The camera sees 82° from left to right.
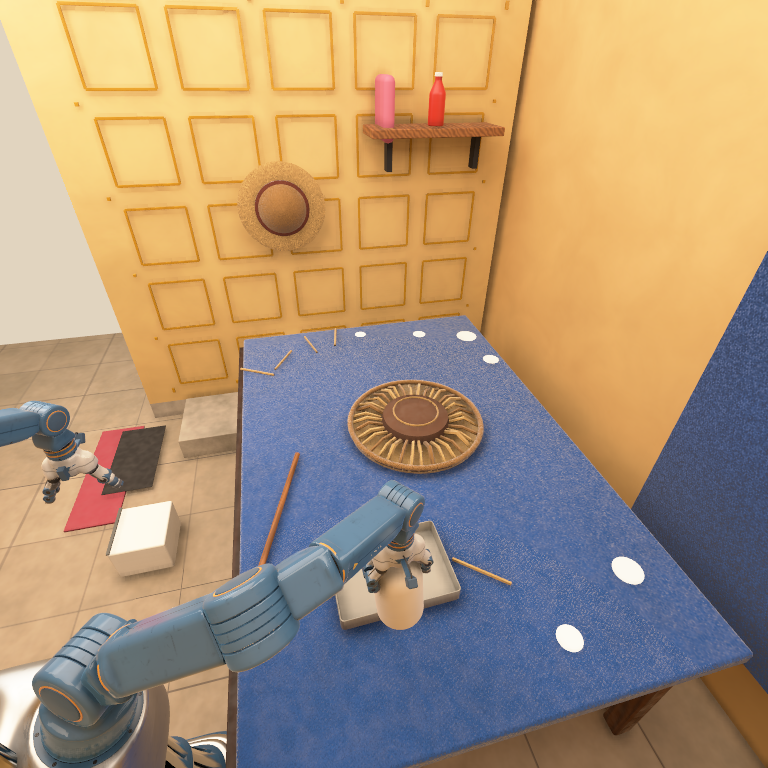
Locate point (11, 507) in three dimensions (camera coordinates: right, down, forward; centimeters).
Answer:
(-199.7, 66.2, 236.5)

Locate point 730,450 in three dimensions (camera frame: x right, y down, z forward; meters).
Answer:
(1.099, 0.211, 1.399)

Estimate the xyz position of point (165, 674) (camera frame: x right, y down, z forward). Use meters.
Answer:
(-0.280, 0.372, 0.566)

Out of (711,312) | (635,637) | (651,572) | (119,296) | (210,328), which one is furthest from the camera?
(210,328)

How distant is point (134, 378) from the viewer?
10.928 feet

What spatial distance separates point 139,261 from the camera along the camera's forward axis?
2380mm

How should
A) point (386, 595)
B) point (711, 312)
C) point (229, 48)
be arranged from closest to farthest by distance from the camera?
point (386, 595), point (711, 312), point (229, 48)

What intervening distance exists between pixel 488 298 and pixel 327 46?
172.4cm

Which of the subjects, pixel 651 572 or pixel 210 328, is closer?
pixel 651 572

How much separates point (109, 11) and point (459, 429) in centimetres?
222.9

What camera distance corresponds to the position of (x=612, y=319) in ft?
6.353

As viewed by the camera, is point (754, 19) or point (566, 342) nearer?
point (754, 19)

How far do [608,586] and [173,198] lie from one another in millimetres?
2502

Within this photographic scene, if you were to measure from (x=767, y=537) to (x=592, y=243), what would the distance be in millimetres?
1301

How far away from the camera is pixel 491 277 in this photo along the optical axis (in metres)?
2.986

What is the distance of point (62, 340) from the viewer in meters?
3.771

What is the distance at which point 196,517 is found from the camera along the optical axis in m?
2.323

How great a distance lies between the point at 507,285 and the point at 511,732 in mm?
2332

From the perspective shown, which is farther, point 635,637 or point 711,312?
point 711,312

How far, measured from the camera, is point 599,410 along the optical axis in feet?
6.892

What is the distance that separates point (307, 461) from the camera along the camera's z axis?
167.3 centimetres

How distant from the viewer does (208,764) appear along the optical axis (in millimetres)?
1248

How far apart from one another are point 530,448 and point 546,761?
107.1cm
